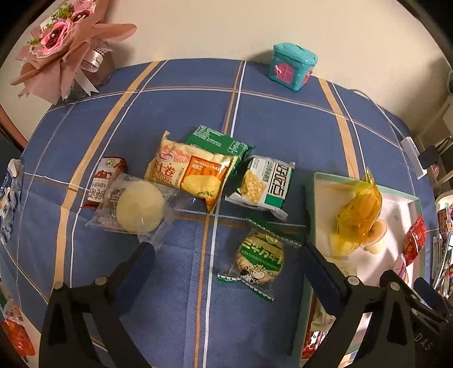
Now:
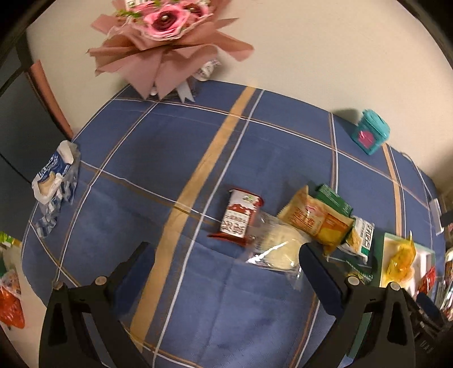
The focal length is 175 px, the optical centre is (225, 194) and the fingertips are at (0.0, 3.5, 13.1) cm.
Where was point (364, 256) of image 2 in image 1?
[275, 209]
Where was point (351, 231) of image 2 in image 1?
[243, 175]
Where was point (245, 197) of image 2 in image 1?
[108, 162]
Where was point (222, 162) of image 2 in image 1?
[107, 137]
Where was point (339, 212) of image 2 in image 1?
[215, 153]
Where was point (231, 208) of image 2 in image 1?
[96, 176]
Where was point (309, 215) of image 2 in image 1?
[165, 163]
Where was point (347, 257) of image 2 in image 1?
[249, 213]
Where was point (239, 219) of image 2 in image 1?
[101, 184]
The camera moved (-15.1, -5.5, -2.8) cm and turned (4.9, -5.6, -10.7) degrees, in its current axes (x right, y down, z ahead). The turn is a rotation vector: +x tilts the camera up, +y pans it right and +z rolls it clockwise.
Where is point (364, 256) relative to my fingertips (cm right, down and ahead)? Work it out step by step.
In image 1: (275, 209)
Lens distortion: too large to triangulate
Depth by eye ≈ 18.8 cm
Right of the camera ≈ 21.0 cm
Down from the camera ≈ 9.4 cm
From the fingertips = (right, down, depth) − fingertips = (21.0, 9.4, 18.8) − (0.0, 3.5, 13.1) = (21.0, 5.9, 5.7) cm
Between the fingers? no
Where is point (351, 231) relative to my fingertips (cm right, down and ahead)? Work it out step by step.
In image 1: (243, 175)
Lens distortion: too large to triangulate
Depth by eye ≈ 21.0 cm
Right of the camera ≈ 19.0 cm
Down from the camera ≈ 5.6 cm
From the fingertips = (right, down, depth) − fingertips = (19.0, 5.6, 21.0) − (0.0, 3.5, 13.1) = (19.0, 2.1, 7.9) cm
Between the fingers? no
